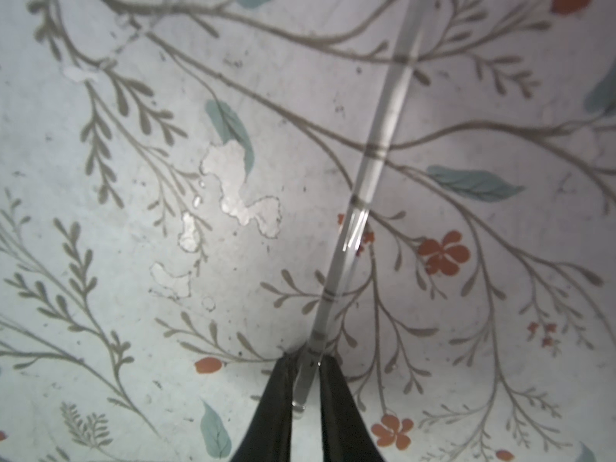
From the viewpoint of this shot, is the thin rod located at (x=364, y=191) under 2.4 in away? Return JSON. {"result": false}
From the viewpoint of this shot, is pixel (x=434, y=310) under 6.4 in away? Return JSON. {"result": true}
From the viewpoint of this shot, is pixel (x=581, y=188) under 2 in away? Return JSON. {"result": false}
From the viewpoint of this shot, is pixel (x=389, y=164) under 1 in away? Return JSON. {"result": false}
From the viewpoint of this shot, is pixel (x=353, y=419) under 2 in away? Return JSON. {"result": false}
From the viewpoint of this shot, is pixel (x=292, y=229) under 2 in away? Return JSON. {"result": false}
